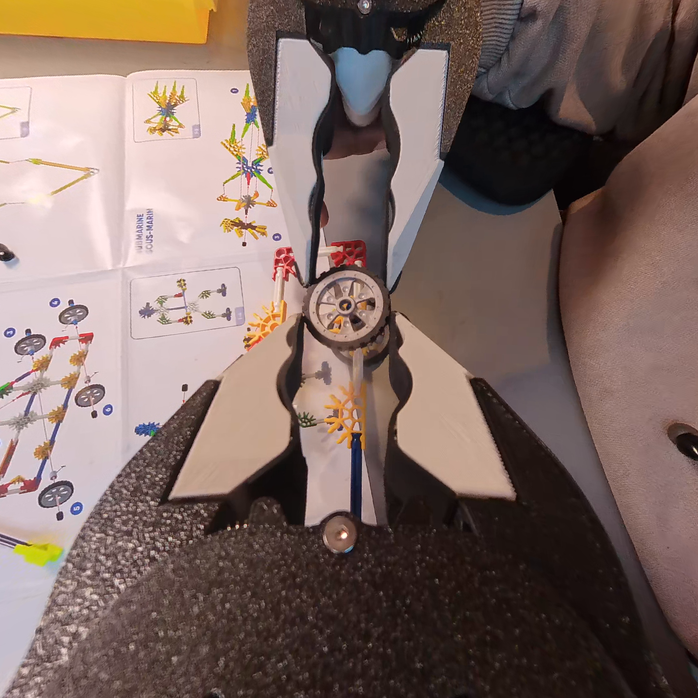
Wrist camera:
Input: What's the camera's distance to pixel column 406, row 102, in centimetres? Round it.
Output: Roughly 13 centimetres
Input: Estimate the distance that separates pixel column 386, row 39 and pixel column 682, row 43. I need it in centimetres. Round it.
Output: Roughly 25 centimetres
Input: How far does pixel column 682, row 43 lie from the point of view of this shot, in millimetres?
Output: Roughly 208 millimetres
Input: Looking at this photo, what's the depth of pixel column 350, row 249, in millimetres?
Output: Roughly 191 millimetres
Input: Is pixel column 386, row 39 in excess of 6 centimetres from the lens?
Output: Yes
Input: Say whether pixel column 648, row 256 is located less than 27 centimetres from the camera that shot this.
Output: Yes
